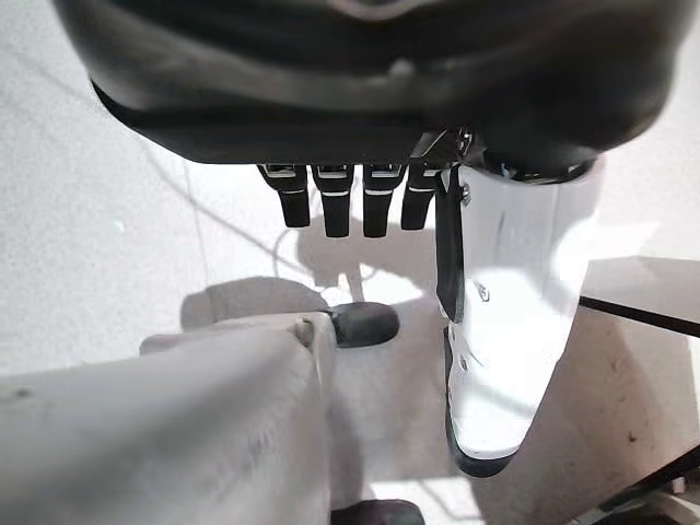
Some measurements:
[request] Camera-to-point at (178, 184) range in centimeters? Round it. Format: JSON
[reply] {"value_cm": 51}
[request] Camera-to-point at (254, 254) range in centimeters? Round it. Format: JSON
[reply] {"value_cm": 51}
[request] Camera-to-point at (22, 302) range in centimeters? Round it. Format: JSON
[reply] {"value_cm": 49}
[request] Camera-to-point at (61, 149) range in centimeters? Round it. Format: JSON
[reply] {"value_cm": 51}
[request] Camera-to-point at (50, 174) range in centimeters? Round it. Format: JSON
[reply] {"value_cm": 50}
